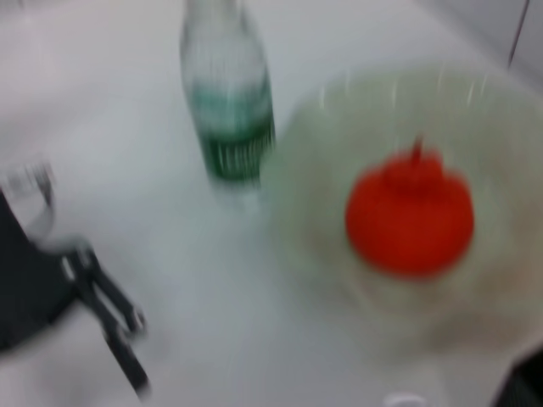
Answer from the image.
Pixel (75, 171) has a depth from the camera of 46.8 centimetres.
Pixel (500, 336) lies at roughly 33.4 centimetres from the camera.
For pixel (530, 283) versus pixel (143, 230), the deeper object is pixel (143, 230).
